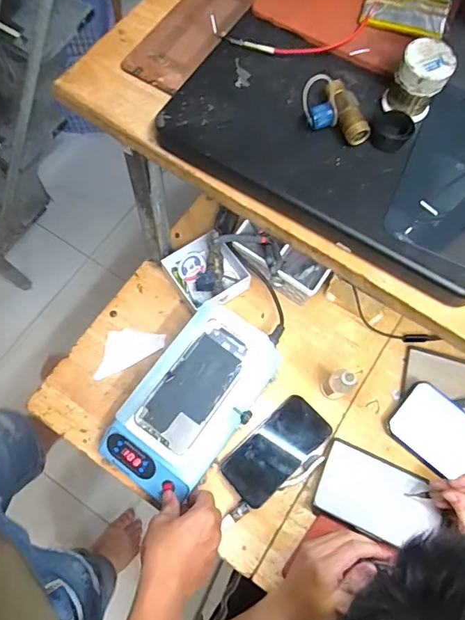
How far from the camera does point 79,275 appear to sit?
152.4 centimetres

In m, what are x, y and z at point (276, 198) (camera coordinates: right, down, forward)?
(0.031, -0.079, 0.319)

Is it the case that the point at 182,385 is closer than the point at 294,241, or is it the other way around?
the point at 294,241

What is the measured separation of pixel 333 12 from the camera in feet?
1.171

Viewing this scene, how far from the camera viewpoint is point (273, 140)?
1.062 ft

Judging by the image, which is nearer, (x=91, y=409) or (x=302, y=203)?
(x=302, y=203)

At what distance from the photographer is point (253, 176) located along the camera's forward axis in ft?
1.046

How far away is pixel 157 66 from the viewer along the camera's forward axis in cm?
36.8

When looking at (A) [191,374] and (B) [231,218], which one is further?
(B) [231,218]

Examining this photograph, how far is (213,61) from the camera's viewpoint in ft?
1.140

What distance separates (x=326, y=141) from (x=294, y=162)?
2.9cm

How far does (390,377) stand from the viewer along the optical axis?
2.264 ft

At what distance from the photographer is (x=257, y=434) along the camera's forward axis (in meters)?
0.655

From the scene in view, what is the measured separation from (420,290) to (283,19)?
23.8cm

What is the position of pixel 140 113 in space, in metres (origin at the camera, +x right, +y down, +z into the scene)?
(-0.072, -0.155, 0.352)

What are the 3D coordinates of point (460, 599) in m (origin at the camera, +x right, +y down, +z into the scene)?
(0.141, 0.179, 0.285)

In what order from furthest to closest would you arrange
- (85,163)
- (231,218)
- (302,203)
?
(85,163)
(231,218)
(302,203)

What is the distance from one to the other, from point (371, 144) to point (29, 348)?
4.537 feet

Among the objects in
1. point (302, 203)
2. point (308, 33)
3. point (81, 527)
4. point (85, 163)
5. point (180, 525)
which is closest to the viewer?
point (302, 203)

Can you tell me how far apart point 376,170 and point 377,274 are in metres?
0.074

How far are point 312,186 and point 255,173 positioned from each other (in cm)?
4.2

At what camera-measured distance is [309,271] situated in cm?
69.8

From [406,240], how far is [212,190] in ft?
0.471
